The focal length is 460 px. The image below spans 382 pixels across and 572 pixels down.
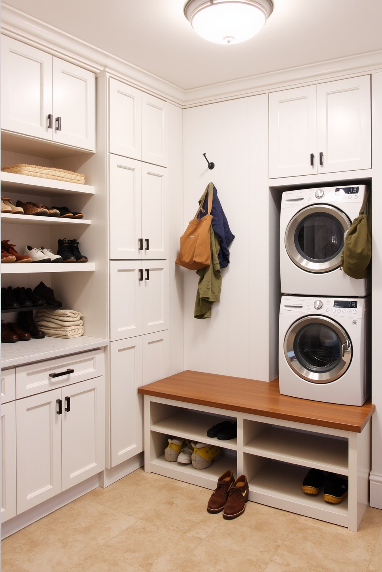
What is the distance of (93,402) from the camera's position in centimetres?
273

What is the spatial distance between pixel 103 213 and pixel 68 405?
1142mm

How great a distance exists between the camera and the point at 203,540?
2.27 metres

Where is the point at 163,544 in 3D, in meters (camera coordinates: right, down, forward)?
(-0.13, 1.26, 2.24)

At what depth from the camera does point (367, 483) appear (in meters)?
2.64

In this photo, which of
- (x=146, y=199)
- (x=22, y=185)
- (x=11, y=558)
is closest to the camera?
(x=11, y=558)

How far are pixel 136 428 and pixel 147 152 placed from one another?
1.84m

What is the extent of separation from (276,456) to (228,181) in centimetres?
184

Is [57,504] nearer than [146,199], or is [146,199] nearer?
[57,504]

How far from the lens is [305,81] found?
289 cm

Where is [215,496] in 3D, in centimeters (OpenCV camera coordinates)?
(14, 118, 258)

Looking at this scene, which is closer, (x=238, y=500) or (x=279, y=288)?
(x=238, y=500)

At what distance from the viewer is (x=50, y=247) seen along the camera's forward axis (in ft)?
10.2

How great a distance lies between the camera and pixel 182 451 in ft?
9.98

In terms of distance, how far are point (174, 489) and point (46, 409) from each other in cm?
96

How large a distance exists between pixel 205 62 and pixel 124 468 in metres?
2.62

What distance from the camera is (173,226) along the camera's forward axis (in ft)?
10.9

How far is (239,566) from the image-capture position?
6.82 feet

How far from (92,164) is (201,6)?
112 centimetres

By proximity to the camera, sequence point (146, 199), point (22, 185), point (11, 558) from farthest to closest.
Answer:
1. point (146, 199)
2. point (22, 185)
3. point (11, 558)

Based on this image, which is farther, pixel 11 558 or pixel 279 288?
pixel 279 288

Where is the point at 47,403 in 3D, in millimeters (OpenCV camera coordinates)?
(-762, 625, 2432)

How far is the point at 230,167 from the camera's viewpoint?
3.23 meters
